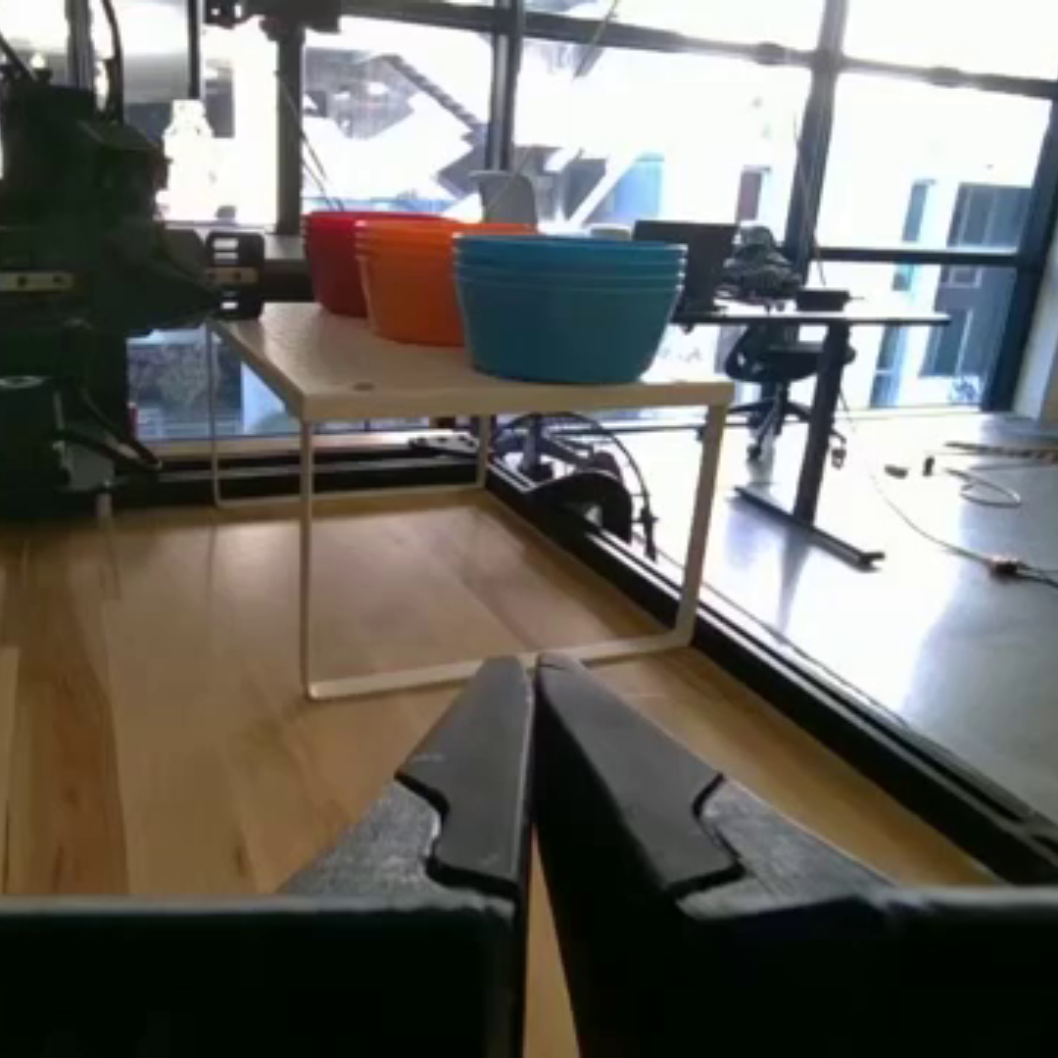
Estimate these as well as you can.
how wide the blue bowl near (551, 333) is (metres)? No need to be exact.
0.05

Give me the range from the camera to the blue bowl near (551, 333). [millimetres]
472

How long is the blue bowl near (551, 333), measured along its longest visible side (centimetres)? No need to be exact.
10

